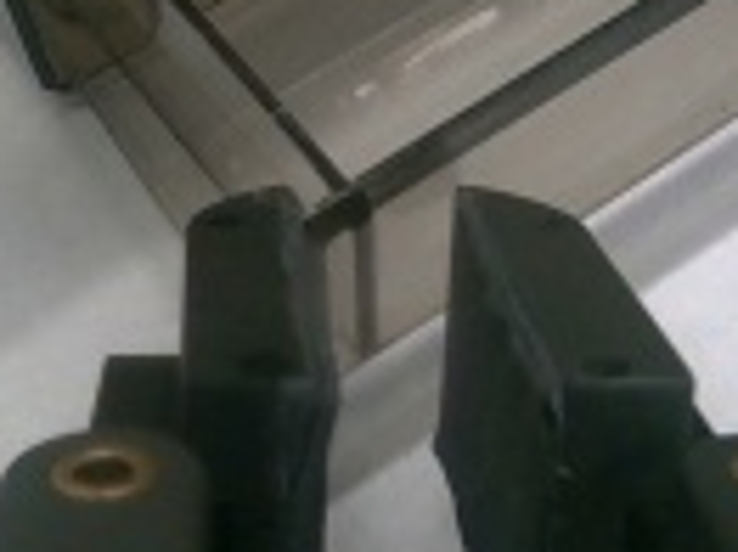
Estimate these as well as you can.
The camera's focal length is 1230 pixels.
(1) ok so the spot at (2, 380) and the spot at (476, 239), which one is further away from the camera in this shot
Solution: spot at (2, 380)
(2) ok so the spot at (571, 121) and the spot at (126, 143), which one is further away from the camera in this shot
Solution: spot at (126, 143)
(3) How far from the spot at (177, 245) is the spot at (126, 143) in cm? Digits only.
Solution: 1.5
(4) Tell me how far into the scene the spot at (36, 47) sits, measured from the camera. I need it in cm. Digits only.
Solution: 13.2
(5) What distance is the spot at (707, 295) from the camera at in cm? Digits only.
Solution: 12.9
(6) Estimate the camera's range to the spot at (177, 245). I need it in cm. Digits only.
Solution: 13.2
